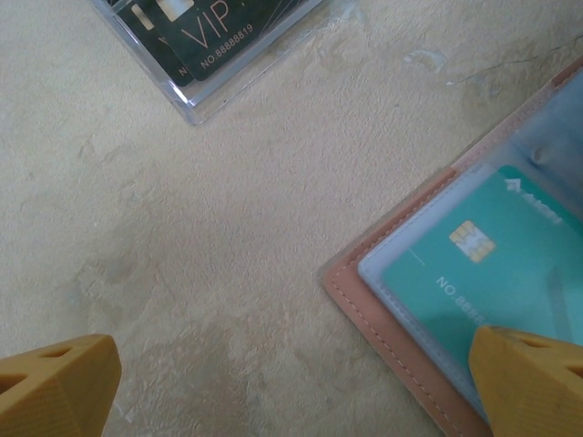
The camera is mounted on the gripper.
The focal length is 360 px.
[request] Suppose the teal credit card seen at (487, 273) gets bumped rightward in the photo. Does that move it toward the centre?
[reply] no
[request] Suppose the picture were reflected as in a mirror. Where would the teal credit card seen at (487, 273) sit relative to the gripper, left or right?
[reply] left
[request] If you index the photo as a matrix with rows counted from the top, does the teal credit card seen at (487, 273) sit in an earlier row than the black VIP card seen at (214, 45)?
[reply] no
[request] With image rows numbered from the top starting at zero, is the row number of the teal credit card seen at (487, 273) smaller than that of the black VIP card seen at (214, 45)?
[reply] no
